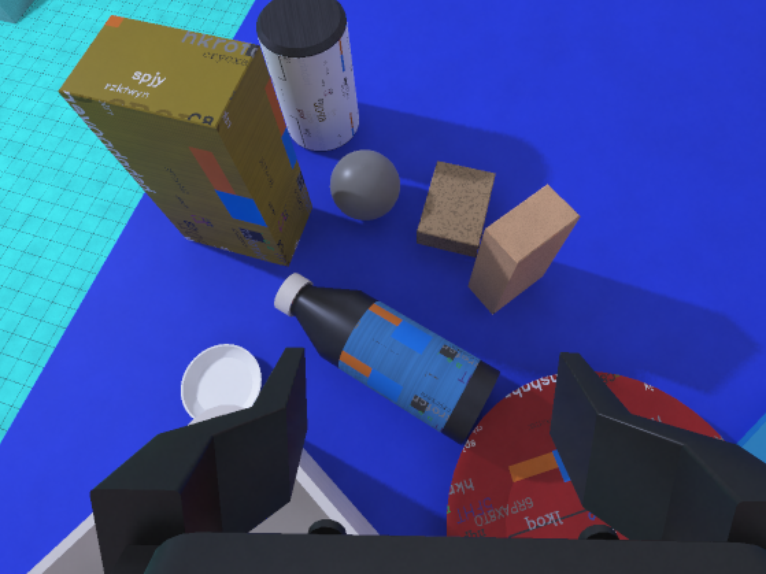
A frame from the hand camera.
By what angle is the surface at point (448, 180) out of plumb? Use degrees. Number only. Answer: 90
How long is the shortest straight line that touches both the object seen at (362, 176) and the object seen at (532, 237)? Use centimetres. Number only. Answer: 8
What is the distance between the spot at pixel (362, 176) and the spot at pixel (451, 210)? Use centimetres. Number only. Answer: 8
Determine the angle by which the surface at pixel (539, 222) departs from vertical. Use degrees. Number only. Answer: 90
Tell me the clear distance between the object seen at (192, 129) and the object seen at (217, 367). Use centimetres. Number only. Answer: 7
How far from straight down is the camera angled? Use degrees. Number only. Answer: 21
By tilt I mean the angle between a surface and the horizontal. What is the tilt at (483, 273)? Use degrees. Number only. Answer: 90
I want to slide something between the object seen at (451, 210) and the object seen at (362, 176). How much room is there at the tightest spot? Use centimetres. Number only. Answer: 2
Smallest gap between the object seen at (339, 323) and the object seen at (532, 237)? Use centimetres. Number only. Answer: 4
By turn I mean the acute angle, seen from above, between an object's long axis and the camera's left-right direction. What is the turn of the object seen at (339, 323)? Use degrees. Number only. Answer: 32
